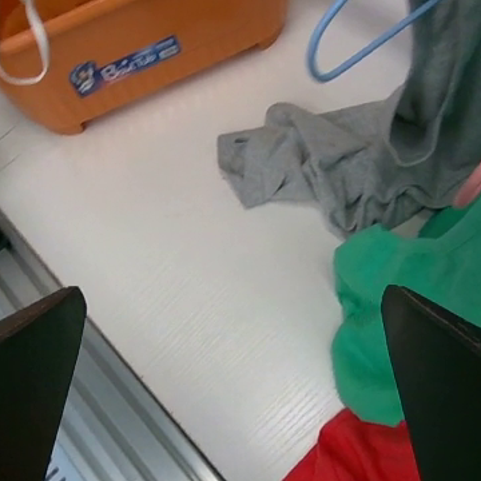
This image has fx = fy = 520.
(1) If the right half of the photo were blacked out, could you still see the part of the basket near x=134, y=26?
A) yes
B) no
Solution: A)
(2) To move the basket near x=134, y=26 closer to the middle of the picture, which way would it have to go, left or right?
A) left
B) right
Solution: B)
